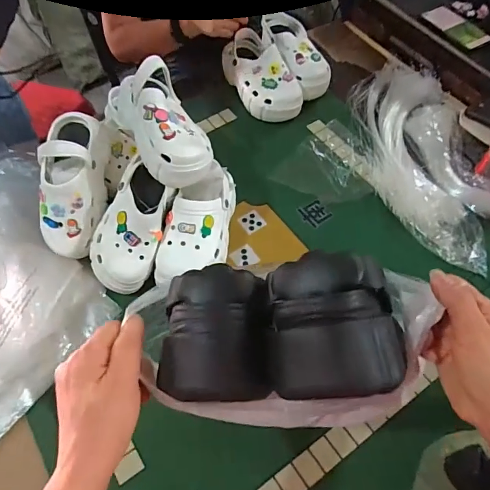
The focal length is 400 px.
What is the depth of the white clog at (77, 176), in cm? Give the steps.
Edges: (72, 111), (72, 258)
Physical size ~ 25.3 cm
Size in the image = 258 - 111 = 147 px
Depth = focal length * physical size / size in the image = 400 * 25.3 / 147 = 68.8 cm
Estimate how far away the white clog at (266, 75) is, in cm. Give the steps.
Edges: (237, 31), (291, 119)
Physical size ~ 24.1 cm
Size in the image = sqrt((291 - 237)**2 + (119 - 31)**2) = 103 px
Depth = focal length * physical size / size in the image = 400 * 24.1 / 103 = 93.6 cm
